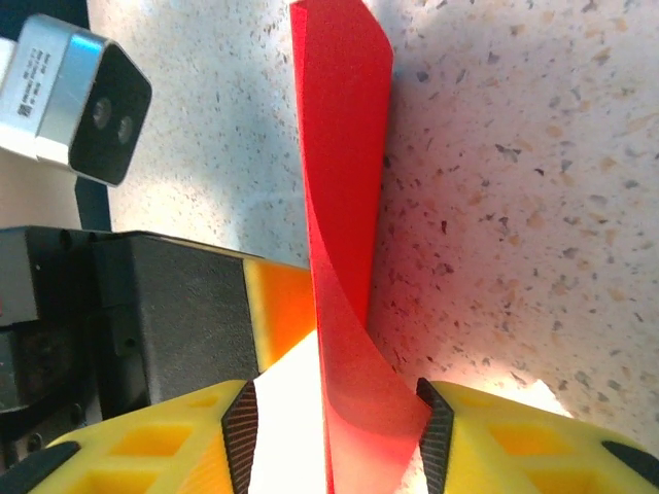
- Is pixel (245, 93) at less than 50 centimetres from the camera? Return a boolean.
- true
